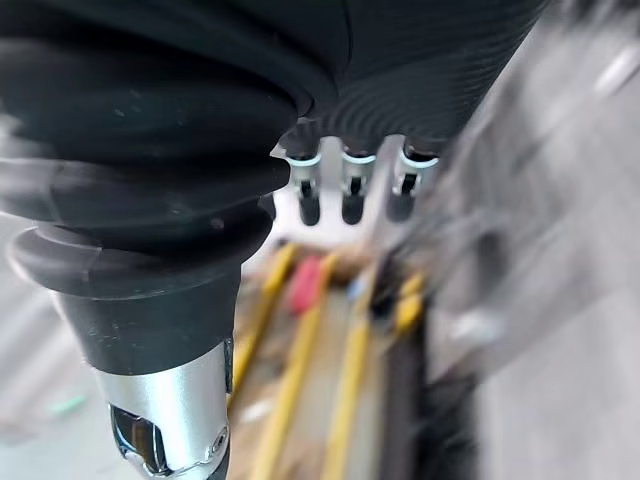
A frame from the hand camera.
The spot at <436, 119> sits 3 inches from the camera.
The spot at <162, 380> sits 3 inches from the camera.
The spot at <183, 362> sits 3 inches from the camera.
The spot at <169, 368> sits 3 inches from the camera.
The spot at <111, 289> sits 2 inches from the camera.
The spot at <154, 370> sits 3 inches from the camera.
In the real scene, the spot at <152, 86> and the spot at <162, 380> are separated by 3 inches, point to point.
